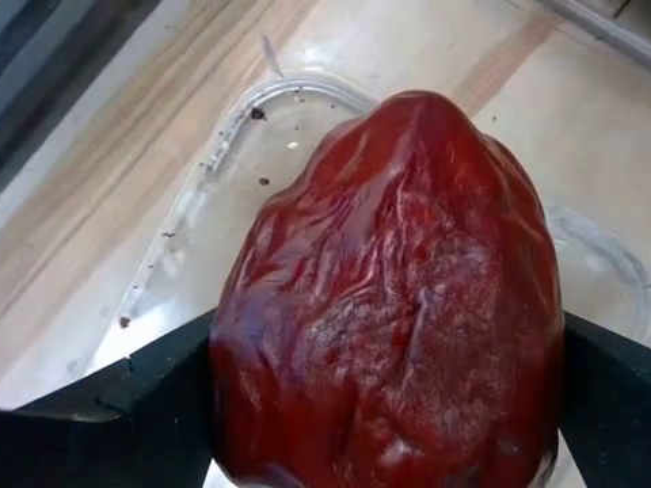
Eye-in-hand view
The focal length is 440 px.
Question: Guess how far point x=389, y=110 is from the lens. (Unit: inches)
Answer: 3 inches

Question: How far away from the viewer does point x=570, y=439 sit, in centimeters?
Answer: 9 centimeters

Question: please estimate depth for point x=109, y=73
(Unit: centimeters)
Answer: 14 centimeters

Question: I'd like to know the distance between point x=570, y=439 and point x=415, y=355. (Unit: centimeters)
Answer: 5 centimeters

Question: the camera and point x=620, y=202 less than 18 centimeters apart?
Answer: yes

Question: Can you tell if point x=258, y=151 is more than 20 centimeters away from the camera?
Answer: no

